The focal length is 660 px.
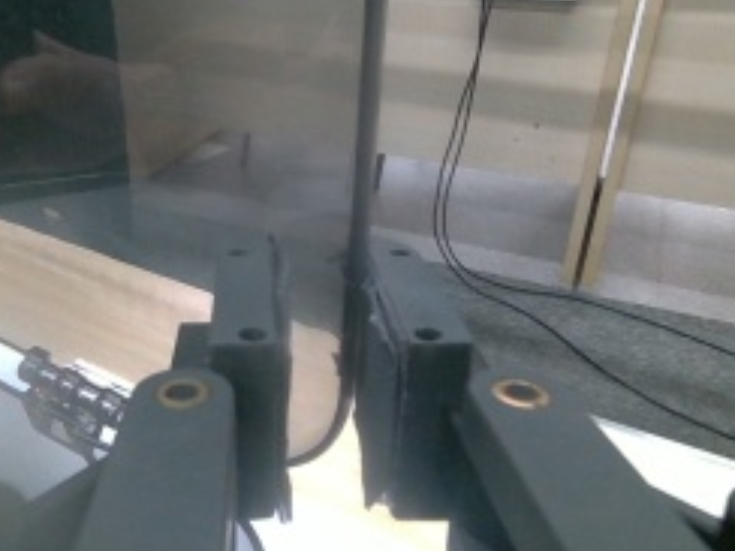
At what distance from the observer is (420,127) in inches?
53.01

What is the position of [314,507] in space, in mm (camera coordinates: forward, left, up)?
(228, 19, -80)

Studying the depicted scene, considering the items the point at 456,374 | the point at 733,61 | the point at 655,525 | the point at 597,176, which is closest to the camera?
the point at 655,525

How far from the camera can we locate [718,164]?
47.95 inches

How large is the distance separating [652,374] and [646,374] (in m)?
0.01

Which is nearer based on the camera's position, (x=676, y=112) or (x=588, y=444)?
(x=588, y=444)

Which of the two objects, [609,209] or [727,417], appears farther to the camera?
[609,209]

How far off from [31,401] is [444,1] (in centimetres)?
119.0

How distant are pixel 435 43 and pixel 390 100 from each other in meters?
0.15

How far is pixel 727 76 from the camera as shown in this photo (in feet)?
3.71

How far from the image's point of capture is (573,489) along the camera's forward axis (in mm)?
63

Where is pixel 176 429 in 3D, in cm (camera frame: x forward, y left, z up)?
(6.4, 1.9, -1.5)

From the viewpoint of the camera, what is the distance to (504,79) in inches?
48.48

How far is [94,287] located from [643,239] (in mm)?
1569

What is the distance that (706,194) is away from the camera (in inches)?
49.41

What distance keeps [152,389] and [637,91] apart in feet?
4.14

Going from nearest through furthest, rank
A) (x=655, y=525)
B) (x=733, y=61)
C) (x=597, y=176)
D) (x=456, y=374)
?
(x=655, y=525)
(x=456, y=374)
(x=733, y=61)
(x=597, y=176)

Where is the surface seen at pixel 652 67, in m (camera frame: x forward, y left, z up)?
(1.162, -0.464, 0.347)

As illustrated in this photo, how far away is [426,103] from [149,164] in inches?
48.94

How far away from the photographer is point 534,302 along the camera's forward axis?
4.697 feet

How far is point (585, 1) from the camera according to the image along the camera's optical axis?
1.12 m

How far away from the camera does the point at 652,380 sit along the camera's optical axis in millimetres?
1265

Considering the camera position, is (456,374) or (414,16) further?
(414,16)
